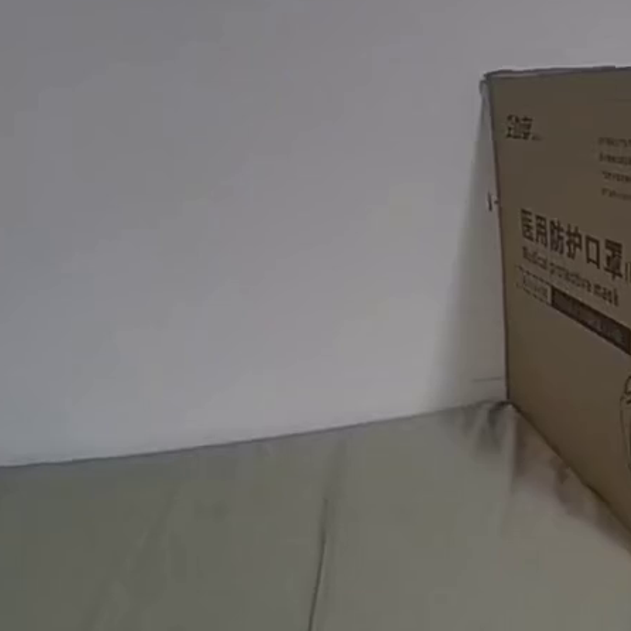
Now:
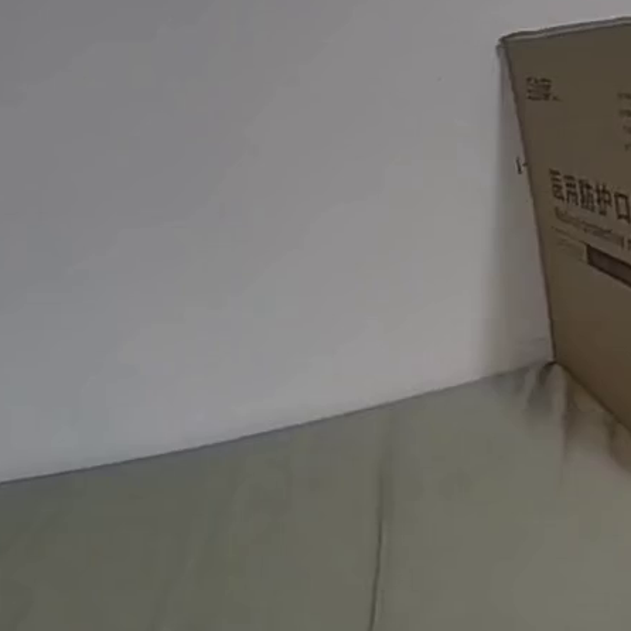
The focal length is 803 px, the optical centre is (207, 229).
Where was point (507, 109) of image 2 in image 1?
[484, 146]
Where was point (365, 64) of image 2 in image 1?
[348, 86]
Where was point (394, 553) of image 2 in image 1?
[333, 577]
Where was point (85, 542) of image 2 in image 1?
[20, 539]
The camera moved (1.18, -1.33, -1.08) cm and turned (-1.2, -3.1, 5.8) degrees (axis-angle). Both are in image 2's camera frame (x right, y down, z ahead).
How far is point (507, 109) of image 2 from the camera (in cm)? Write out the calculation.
Same point in image 1: (484, 146)
Lens distortion: too large to triangulate
Depth ≈ 113.2 cm
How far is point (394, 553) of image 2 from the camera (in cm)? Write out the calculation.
Same point in image 1: (333, 577)
Lens distortion: too large to triangulate
Depth ≈ 79.8 cm
